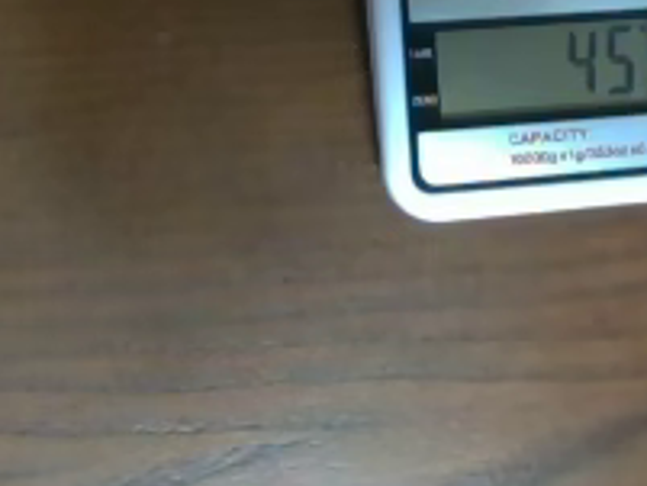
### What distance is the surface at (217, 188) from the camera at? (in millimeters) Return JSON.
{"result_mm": 248}

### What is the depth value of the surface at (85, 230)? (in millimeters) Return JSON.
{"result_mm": 245}

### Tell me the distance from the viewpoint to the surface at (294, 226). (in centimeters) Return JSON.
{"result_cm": 25.0}

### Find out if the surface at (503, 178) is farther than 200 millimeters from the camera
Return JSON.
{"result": true}

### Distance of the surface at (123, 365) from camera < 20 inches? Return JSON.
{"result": true}

